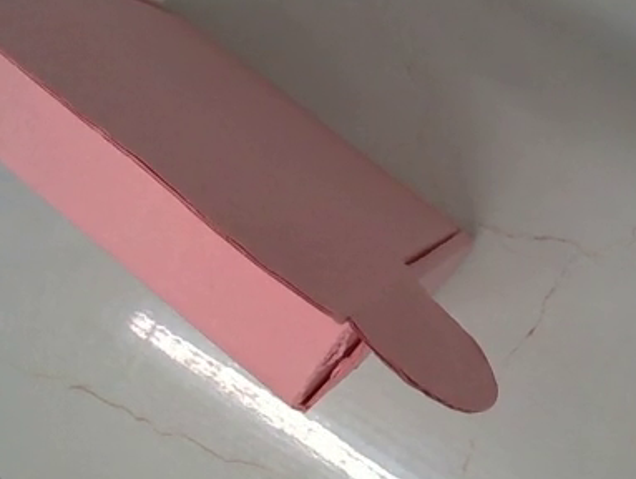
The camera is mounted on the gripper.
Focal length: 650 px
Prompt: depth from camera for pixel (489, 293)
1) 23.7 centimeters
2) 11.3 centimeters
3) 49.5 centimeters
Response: 1) 23.7 centimeters

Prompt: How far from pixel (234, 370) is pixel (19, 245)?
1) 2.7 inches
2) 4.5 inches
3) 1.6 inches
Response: 2) 4.5 inches

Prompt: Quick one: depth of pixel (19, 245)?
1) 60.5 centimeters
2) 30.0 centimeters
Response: 2) 30.0 centimeters

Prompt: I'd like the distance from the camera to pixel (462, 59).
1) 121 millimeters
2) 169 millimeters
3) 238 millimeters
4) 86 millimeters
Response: 3) 238 millimeters

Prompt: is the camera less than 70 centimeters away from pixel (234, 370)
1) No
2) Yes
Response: 2) Yes

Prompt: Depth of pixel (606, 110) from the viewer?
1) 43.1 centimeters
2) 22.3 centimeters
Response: 2) 22.3 centimeters

